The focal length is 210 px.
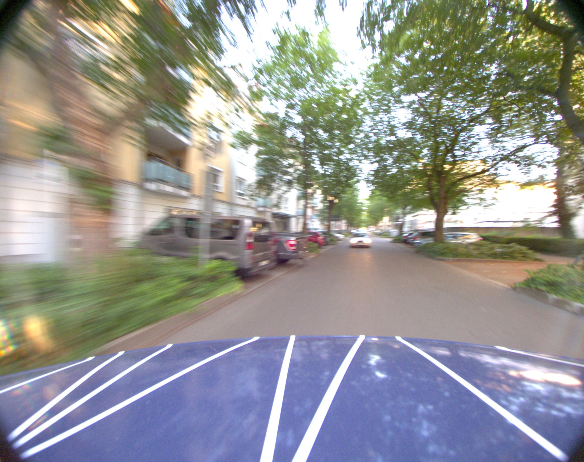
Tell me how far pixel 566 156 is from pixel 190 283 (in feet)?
38.3

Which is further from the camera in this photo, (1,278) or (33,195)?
(33,195)

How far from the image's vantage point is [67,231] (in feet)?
8.67

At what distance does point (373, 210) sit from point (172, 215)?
1972 inches

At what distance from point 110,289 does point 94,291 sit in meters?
0.23

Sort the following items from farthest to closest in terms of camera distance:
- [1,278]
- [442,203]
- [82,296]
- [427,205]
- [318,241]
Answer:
[427,205], [318,241], [442,203], [1,278], [82,296]

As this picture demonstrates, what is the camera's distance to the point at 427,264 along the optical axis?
417 inches

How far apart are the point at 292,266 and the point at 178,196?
6.81 m

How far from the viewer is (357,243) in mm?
18785

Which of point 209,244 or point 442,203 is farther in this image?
point 442,203

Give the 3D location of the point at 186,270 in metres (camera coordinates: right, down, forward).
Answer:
(-2.66, 0.92, 5.10)

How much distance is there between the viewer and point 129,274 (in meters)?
4.09

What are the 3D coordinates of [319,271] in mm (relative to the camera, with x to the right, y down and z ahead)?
(1104, 1595, 8665)

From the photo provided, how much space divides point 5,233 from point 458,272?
50.7ft

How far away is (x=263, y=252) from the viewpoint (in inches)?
245

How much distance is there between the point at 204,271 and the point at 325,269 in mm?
5529

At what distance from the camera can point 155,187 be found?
894 cm

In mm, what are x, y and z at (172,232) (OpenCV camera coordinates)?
(-3686, -20, 6255)

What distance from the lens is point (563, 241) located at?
11927 mm

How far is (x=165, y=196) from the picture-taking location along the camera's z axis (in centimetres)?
1037

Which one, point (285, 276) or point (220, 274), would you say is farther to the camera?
point (285, 276)

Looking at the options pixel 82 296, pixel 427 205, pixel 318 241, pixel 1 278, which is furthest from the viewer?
pixel 427 205

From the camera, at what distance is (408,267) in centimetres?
953
